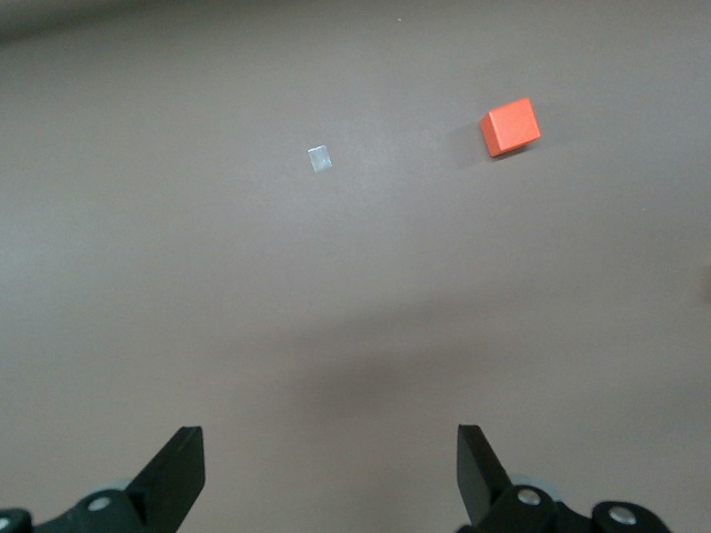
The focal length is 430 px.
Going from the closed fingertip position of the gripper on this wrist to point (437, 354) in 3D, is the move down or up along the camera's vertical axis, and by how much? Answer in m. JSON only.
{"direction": "down", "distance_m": 0.051}

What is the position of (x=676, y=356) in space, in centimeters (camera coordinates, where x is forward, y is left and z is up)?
(57.3, -42.6, -11.5)

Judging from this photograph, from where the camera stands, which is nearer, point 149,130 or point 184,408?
point 149,130

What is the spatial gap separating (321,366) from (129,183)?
0.359 metres

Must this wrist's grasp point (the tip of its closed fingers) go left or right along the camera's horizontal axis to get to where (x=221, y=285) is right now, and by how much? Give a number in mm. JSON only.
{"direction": "left", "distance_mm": 176}

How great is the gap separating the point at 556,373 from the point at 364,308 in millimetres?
274

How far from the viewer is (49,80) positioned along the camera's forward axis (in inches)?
22.28

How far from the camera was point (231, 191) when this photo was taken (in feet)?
1.877

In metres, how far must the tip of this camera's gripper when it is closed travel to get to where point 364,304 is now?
0.417

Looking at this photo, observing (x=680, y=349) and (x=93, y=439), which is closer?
(x=680, y=349)

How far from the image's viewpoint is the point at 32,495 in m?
0.626

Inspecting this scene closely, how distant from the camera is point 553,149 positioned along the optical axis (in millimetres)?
553

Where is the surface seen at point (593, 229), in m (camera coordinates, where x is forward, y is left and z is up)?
(0.561, -0.308, 0.055)

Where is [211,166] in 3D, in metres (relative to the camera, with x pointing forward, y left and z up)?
(0.570, 0.196, 0.140)

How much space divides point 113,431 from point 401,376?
0.419m

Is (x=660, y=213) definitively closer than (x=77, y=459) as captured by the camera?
Yes

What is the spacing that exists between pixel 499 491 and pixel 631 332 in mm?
565

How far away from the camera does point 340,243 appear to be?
22.59 inches

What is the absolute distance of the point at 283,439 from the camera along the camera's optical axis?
60.4 cm

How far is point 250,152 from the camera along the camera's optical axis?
56.6 cm

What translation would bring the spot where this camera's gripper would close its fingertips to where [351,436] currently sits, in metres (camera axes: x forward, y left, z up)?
(0.435, 0.000, -0.169)

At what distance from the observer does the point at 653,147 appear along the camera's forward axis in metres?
0.548

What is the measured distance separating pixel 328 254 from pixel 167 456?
456 mm

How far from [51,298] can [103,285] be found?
0.258 feet

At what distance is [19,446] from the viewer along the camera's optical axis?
0.620 meters
